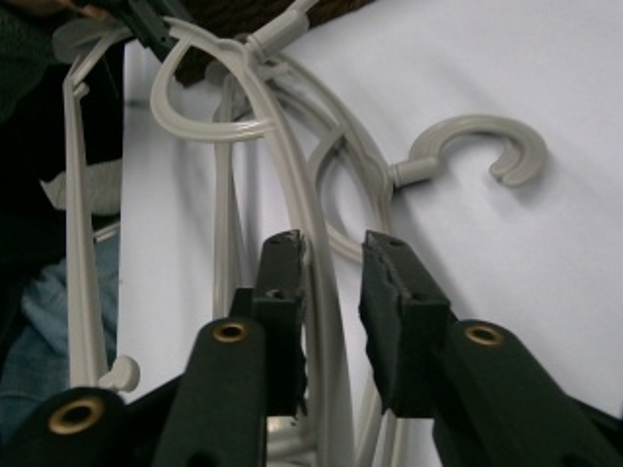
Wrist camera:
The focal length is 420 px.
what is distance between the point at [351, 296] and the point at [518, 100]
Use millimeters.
Around 171 mm
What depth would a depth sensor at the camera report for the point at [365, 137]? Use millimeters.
Around 286 mm
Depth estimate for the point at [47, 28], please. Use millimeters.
Around 312 mm
